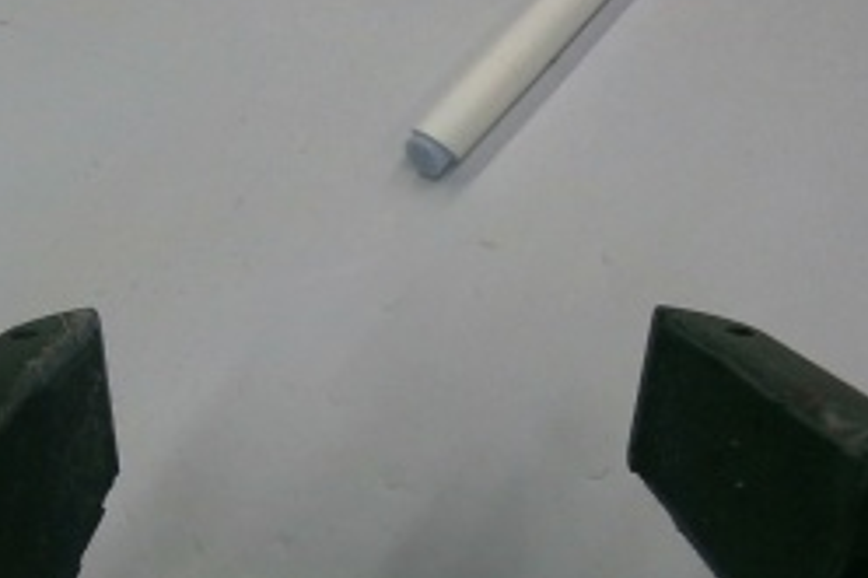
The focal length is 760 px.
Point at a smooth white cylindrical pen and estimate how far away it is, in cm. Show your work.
Location: (540, 33)
Edge pixels: (487, 50), (528, 88)
Span in the image = sqrt((528 - 487)^2 + (88 - 50)^2) = 56 px
Real span ≈ 1.3 cm
Distance from the camera = focal length * real span / span in the image = 760 * 1.3 / 56 = 17.6 cm
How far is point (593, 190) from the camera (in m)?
0.17
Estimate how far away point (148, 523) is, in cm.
15.4
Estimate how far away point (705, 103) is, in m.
0.17
